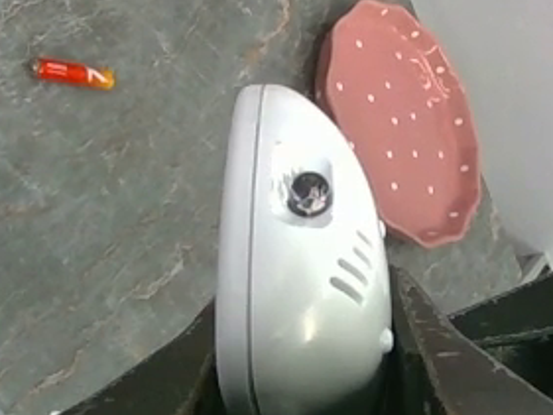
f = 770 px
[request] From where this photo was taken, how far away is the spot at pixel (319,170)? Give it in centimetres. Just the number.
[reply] 9.2
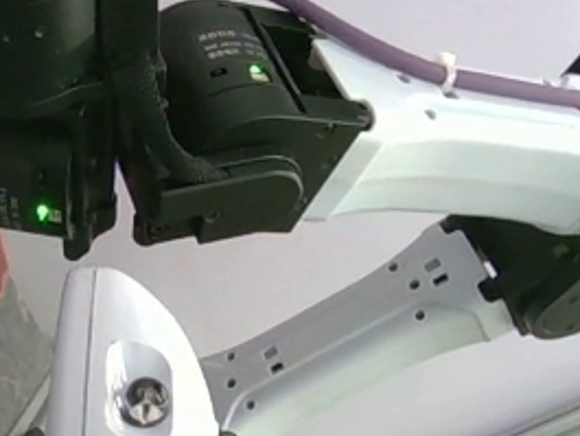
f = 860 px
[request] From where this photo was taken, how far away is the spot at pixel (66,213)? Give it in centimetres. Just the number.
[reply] 28.4
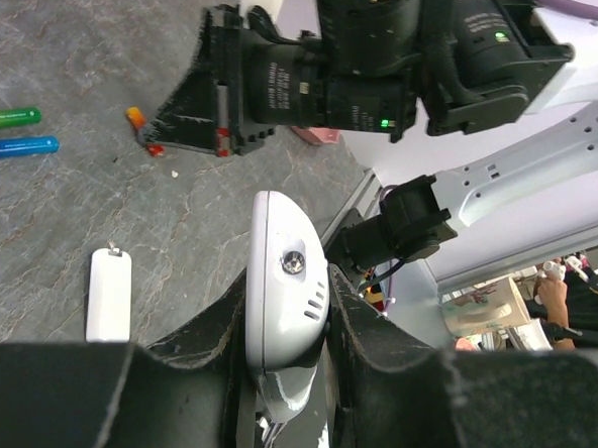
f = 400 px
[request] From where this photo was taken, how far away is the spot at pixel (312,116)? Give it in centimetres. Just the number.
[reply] 26.9
